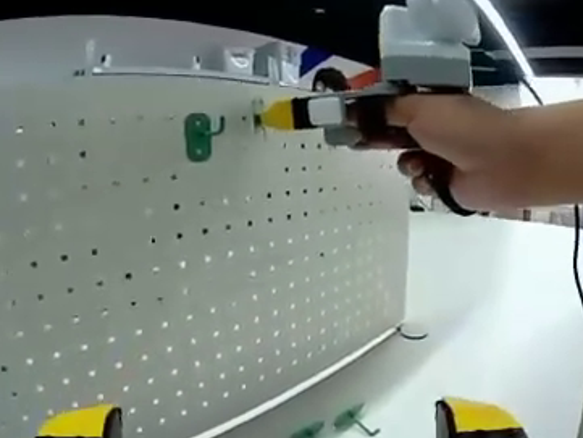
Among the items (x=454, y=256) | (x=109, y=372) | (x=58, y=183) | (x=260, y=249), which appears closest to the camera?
(x=58, y=183)

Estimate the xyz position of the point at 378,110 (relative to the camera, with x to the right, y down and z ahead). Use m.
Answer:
(0.061, -0.076, 0.225)

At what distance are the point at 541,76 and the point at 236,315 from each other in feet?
19.28

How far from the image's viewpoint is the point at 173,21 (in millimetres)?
2593

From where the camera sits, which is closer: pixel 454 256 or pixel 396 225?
pixel 396 225

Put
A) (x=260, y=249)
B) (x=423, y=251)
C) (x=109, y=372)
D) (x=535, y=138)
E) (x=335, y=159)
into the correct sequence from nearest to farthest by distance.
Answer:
1. (x=535, y=138)
2. (x=109, y=372)
3. (x=260, y=249)
4. (x=335, y=159)
5. (x=423, y=251)

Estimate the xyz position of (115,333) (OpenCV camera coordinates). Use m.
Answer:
(-0.150, 0.095, 0.251)

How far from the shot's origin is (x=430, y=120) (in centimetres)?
19.9

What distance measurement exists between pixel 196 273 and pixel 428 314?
502 millimetres

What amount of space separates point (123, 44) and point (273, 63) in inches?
50.87

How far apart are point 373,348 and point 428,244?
77.9 centimetres

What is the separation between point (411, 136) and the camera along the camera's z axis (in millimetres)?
240

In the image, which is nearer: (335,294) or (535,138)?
(535,138)

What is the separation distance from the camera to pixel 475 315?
587 millimetres

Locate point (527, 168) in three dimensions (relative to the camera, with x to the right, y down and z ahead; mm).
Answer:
(138, -33, 165)

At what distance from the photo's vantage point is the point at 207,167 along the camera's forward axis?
0.994 ft

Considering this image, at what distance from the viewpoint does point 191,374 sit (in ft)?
0.99

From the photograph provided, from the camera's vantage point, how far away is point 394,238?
0.53m

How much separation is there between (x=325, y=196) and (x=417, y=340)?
1.012 ft

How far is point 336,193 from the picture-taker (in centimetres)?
42.4

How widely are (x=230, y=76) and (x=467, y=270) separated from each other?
2.29 meters

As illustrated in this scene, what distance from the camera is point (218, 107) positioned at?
30.4cm

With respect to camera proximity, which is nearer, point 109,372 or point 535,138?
point 535,138
